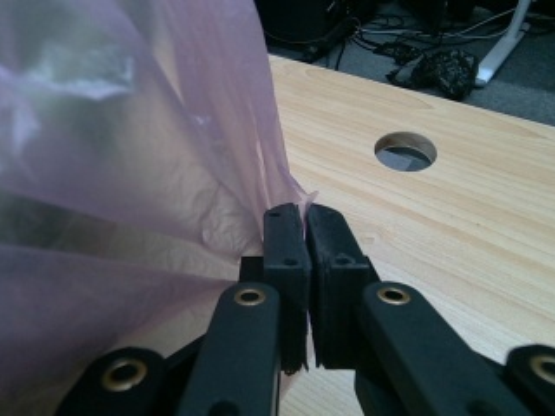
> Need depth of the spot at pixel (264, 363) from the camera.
Around 2.2 in.
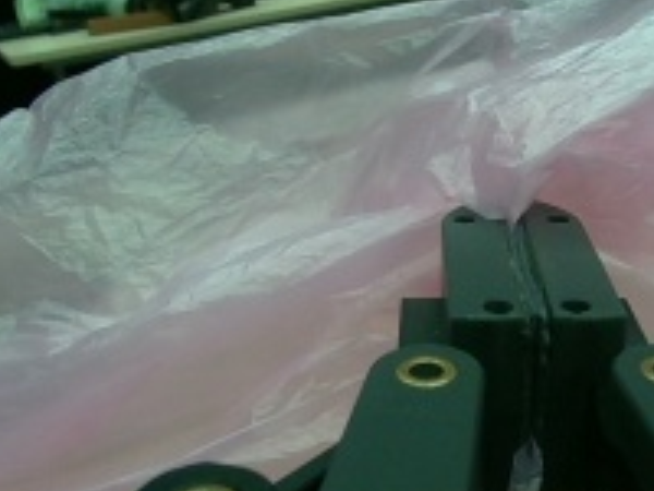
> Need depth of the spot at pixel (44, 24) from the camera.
Around 63.6 in.
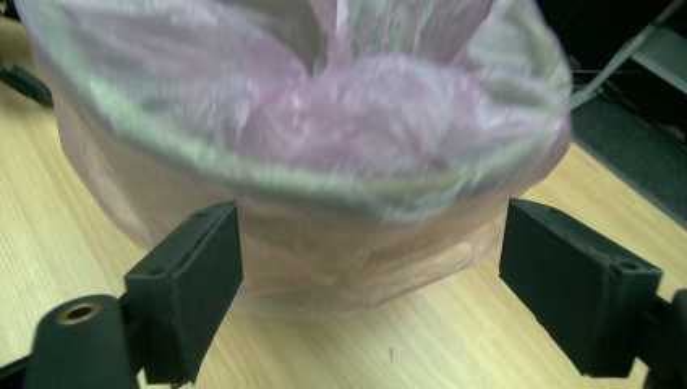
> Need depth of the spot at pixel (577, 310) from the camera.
Around 2.7 in.
